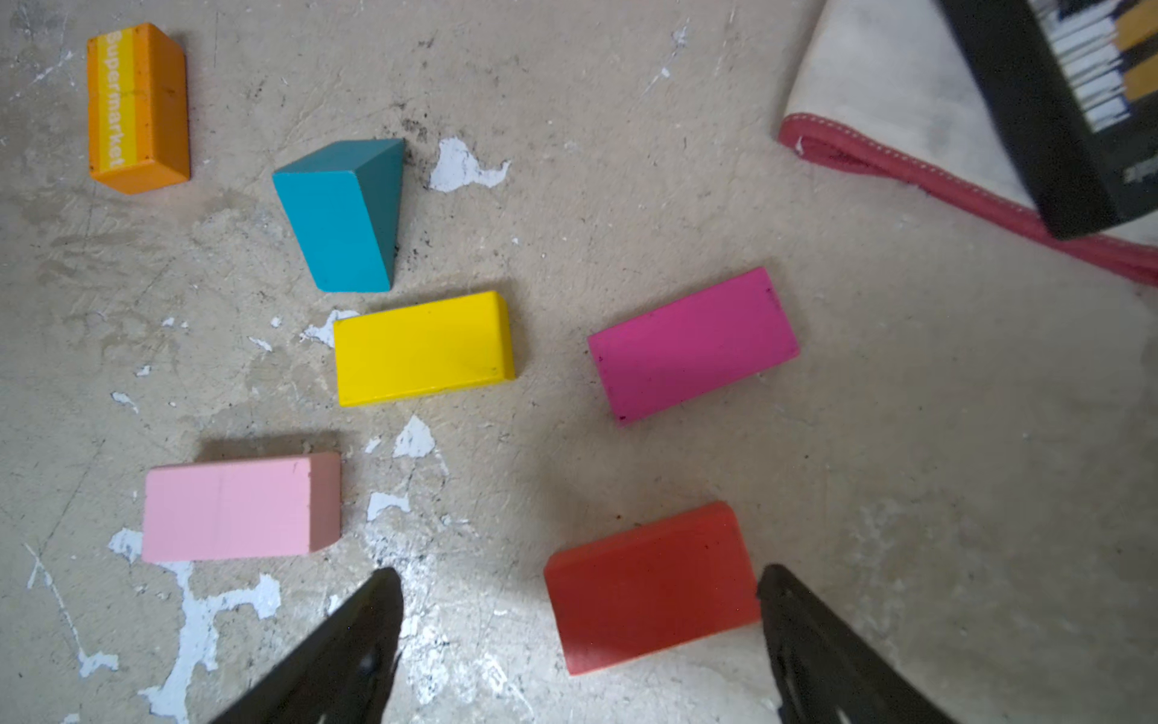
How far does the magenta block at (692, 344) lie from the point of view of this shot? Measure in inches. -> 5.0 inches.
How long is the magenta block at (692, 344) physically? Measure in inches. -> 2.4 inches.
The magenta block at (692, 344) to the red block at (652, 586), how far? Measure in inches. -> 2.7 inches.
